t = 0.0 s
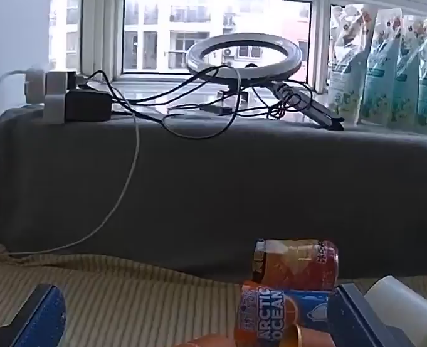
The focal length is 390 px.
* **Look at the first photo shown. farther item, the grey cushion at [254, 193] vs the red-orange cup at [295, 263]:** grey cushion
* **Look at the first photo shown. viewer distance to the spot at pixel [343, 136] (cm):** 50
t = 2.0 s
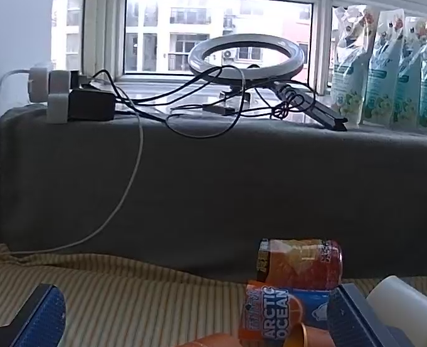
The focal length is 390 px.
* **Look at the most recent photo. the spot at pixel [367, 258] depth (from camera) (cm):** 52
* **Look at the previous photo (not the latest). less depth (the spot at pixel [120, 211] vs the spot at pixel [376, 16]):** spot at pixel [120, 211]
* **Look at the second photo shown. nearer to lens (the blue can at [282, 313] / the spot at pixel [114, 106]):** blue can at [282, 313]
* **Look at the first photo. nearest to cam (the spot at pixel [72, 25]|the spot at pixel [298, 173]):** spot at pixel [298, 173]
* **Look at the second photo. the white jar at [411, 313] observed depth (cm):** 32
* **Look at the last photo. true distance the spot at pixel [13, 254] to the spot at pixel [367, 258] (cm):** 51
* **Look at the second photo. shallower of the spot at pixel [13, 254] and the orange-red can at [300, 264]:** orange-red can at [300, 264]
